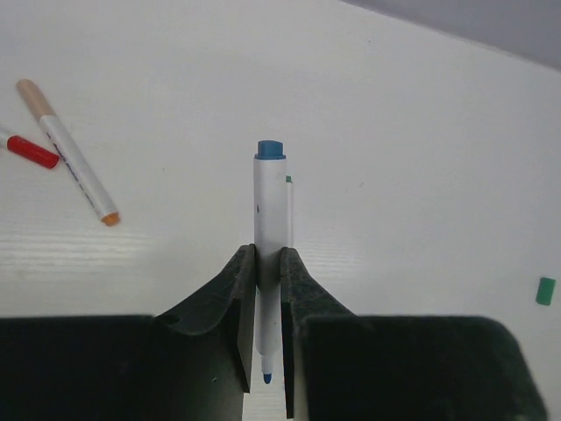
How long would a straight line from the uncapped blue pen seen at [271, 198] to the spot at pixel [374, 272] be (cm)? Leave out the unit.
22.0
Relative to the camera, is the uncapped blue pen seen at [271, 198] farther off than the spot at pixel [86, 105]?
no
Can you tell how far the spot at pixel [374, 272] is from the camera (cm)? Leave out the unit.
32.6
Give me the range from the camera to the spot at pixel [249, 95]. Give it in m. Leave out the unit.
0.306
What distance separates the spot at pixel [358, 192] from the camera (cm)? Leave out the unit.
33.0
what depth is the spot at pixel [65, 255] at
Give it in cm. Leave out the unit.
24.9
